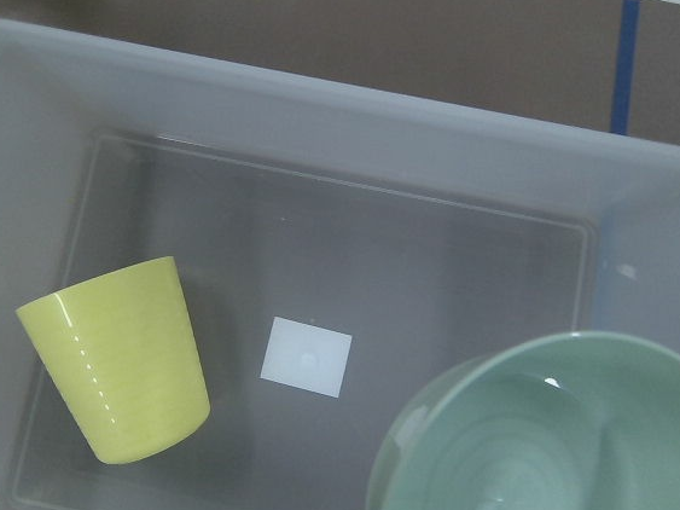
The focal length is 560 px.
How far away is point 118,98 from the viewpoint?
0.281 m

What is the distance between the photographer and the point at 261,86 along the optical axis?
239 mm

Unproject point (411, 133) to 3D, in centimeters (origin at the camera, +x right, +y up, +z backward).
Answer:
(3.3, 5.6, -26.0)

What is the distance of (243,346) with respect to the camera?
315 mm

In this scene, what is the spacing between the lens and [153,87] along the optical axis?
259 mm

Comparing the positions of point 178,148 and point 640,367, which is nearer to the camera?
point 640,367

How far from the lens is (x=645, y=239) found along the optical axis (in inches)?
11.11

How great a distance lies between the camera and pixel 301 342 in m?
0.315

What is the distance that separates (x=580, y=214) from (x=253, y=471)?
23.3cm

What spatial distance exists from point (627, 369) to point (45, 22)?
14.03 inches

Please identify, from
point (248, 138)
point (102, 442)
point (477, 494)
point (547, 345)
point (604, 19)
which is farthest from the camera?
point (604, 19)

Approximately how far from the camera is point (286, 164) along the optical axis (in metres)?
0.325

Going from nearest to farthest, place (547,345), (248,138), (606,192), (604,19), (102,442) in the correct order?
(547,345) → (102,442) → (606,192) → (248,138) → (604,19)

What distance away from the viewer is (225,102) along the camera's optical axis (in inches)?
10.30

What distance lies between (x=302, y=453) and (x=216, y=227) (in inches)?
5.32

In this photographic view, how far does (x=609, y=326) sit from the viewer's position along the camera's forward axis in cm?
31.2

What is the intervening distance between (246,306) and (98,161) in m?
0.121

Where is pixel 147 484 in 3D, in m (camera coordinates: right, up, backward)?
(-0.105, -0.125, -0.306)

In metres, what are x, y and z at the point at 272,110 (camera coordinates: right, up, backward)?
(-0.032, 0.068, -0.262)

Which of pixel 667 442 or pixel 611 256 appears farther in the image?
pixel 611 256

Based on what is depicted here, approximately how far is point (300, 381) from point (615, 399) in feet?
0.539

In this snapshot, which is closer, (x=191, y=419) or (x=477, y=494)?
(x=477, y=494)

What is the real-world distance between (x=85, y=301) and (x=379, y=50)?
21.5 cm
